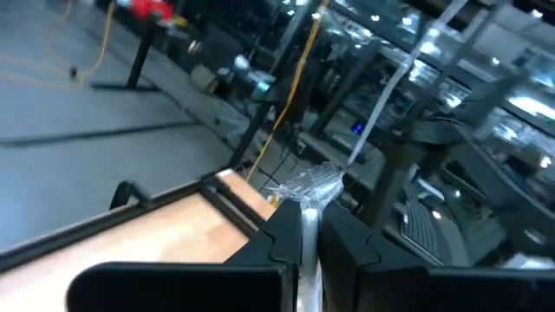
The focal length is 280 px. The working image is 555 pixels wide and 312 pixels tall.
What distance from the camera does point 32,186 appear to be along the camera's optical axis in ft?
4.684

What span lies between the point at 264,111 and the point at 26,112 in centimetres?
160.5

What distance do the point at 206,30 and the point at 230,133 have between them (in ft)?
3.868

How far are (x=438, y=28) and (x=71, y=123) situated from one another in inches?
138.95

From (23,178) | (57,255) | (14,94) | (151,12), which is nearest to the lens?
(57,255)

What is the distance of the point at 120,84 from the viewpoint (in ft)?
9.108

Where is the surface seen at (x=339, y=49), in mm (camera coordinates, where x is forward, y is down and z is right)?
(3261, -1274, 692)

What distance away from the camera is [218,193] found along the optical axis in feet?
2.341

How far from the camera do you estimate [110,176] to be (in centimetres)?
176.0

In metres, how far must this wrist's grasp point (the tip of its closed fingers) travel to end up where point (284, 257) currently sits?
0.050

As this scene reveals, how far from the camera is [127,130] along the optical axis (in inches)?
88.34

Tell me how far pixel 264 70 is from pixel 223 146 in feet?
4.153

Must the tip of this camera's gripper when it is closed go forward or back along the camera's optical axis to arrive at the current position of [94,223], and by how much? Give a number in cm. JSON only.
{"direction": "forward", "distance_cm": 35.9}

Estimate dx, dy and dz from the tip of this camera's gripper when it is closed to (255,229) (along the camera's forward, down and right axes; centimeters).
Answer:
(56.6, 15.0, -7.0)

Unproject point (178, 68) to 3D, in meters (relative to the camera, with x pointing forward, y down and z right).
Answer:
(4.089, -1.333, -1.490)

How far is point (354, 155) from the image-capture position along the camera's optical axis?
1017 millimetres

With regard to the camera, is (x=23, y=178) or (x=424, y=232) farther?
(x=23, y=178)

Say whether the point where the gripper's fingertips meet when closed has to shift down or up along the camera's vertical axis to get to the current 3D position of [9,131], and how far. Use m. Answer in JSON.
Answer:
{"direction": "up", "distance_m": 0.182}

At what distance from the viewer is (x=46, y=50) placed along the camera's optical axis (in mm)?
2569

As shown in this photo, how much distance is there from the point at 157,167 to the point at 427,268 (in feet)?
7.335

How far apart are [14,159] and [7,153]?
0.048m

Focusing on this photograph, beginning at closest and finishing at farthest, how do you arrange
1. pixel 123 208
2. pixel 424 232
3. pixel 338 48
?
pixel 123 208 → pixel 424 232 → pixel 338 48

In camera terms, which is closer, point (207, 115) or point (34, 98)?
point (34, 98)

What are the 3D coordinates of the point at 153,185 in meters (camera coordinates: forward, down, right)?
(1.901, 0.182, -0.858)

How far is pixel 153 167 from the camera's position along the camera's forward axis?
205.3 centimetres

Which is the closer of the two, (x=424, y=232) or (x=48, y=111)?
(x=424, y=232)

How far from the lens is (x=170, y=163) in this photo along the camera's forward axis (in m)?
2.192
